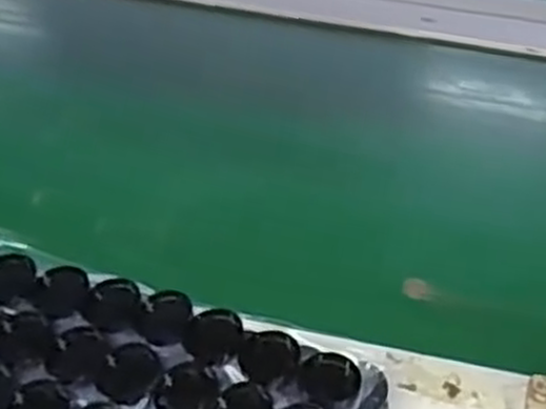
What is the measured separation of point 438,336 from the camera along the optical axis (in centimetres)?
47.1

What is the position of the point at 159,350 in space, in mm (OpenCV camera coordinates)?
(-54, 73, 435)

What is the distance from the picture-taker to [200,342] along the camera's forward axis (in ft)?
1.42

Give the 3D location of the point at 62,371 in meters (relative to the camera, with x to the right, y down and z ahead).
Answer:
(-0.100, 0.081, 0.437)

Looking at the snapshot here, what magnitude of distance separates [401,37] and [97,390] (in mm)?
374

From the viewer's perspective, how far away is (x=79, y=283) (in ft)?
1.55

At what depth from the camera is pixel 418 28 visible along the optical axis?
0.66 meters

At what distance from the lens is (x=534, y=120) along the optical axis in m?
0.57

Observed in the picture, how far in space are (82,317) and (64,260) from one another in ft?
0.16

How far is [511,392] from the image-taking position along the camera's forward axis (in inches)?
16.40

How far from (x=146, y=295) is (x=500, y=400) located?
0.639ft

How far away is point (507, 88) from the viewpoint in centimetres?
59.9

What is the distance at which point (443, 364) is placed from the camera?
43.6cm

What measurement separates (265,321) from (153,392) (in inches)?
2.49

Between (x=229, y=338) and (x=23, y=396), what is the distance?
0.10m

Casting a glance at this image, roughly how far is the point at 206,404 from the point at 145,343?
0.166ft

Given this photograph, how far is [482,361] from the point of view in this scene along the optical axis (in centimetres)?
45.7

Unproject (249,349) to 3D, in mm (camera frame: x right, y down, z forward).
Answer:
(-9, 72, 423)
